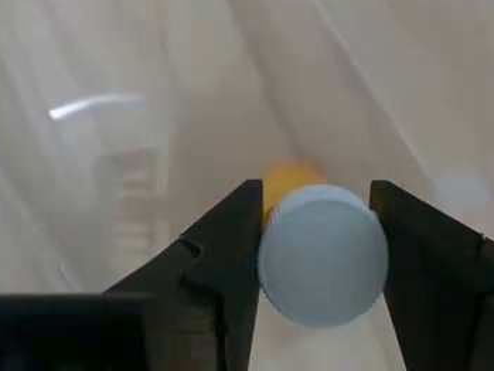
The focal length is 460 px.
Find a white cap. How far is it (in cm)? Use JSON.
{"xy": [324, 249], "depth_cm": 8.6}
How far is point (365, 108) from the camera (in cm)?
16.1
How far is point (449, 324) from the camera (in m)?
0.068
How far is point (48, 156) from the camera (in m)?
0.150
